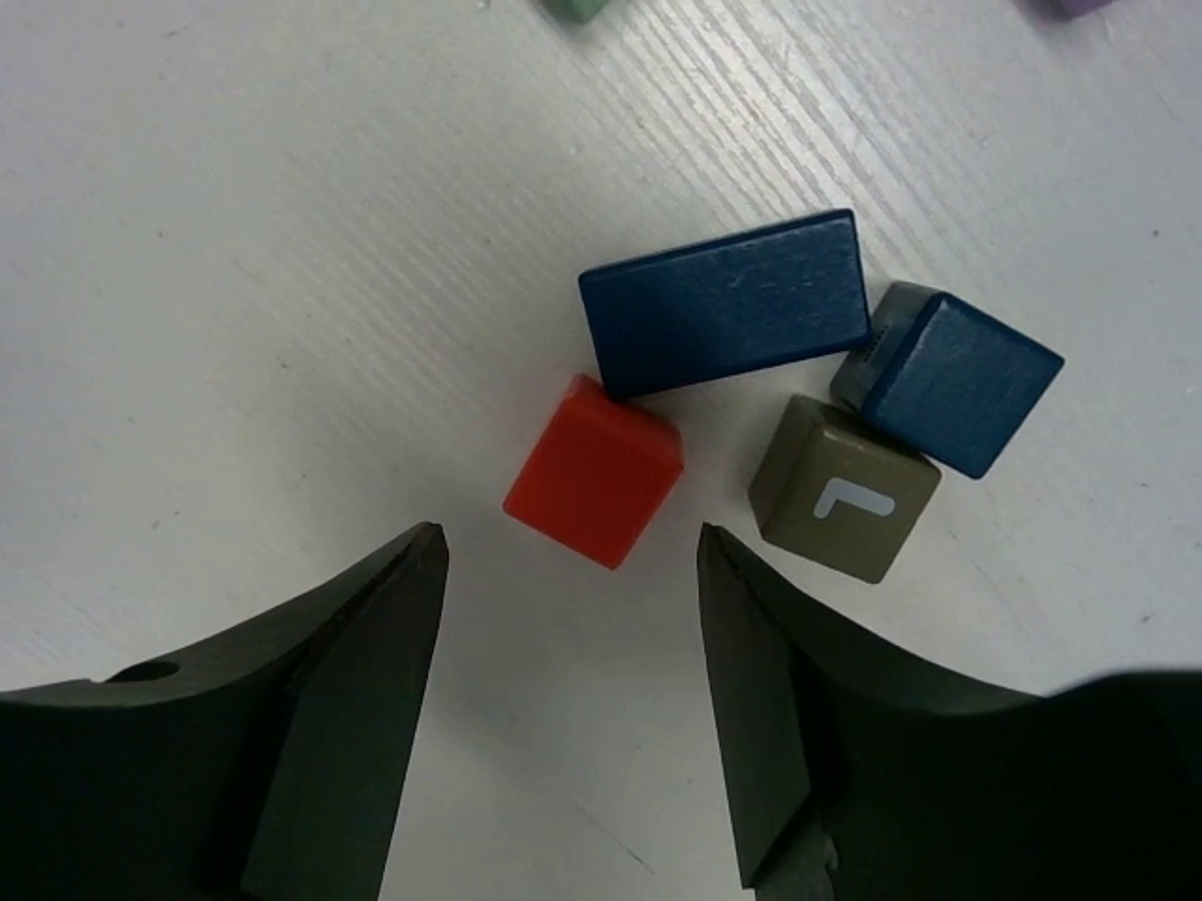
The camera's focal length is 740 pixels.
Were the photo printed and hung upside down on a wall, which of the blue brick @ (761, 299) or the red-orange cube @ (603, 468) would be seen nearer the ceiling?

The red-orange cube

If the photo were flipped upside down, which of the blue brick @ (761, 299) or the red-orange cube @ (603, 468) would end up nearer the bottom edge?

The blue brick

